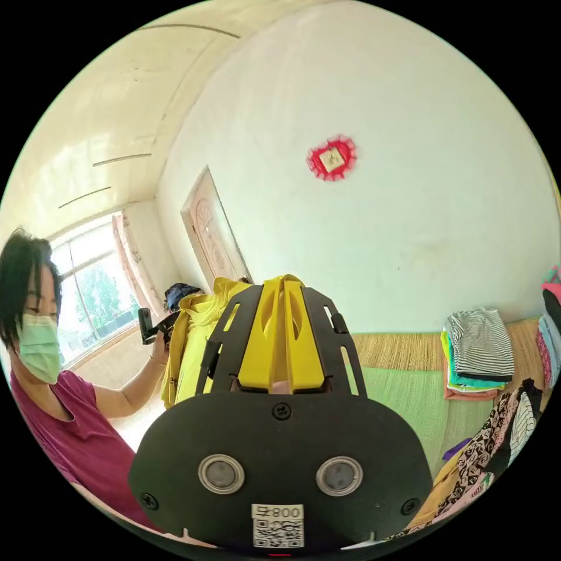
Prompt: From the camera, how far is the point at x=372, y=416?
[a] 4 cm
[b] 6 cm
Response: [a] 4 cm

Prompt: From the camera, how far is the point at x=325, y=152?
[a] 39 cm
[b] 69 cm
Response: [b] 69 cm

Prompt: Say which is nearer to the lens: the point at x=322, y=344 or the point at x=396, y=186.
[a] the point at x=322, y=344
[b] the point at x=396, y=186
Response: [a] the point at x=322, y=344

Prompt: I'm wondering how far the point at x=325, y=152 is from the point at x=248, y=224.
[a] 45 cm
[b] 24 cm
[c] 82 cm
[d] 13 cm
Response: [c] 82 cm

